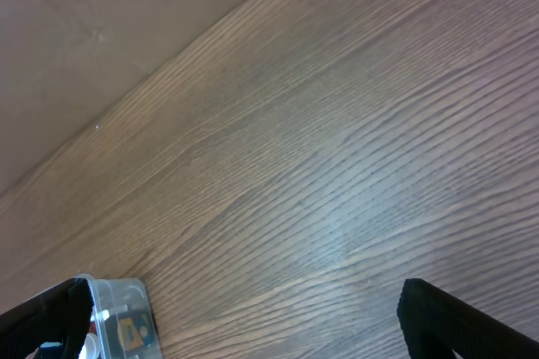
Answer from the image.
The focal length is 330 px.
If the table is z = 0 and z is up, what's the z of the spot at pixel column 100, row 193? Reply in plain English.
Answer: Measured up from the table, the spot at pixel column 100, row 193 is at 0.000 m.
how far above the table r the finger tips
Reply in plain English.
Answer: The fingertips are 0.288 m off the table.
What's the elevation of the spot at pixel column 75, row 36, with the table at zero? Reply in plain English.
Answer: Relative to the table, the height of the spot at pixel column 75, row 36 is 0.122 m.
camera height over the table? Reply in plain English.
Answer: The lens's height over the table is 0.379 m.
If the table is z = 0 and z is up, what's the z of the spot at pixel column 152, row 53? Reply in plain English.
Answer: The spot at pixel column 152, row 53 is 0.027 m above the table.
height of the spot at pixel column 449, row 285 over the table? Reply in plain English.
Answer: Relative to the table, the height of the spot at pixel column 449, row 285 is 0.000 m.
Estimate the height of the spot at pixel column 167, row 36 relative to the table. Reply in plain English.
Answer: Measured up from the table, the spot at pixel column 167, row 36 is at 0.034 m.
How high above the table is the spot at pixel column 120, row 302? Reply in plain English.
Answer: The spot at pixel column 120, row 302 is 0.057 m above the table.
